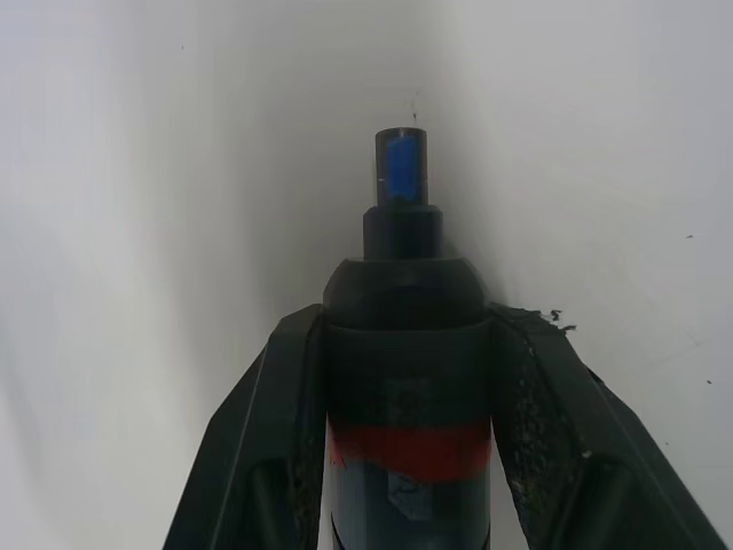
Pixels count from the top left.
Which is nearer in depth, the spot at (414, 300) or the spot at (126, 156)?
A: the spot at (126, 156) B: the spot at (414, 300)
B
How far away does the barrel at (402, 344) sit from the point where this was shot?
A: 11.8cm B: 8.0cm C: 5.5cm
B
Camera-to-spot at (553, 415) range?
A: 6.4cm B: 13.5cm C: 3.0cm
A
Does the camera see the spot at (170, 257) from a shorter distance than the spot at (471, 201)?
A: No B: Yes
A
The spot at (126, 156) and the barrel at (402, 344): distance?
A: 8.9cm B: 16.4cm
A
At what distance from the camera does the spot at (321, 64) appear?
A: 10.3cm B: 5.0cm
A
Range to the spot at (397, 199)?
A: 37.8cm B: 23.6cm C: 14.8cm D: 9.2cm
D
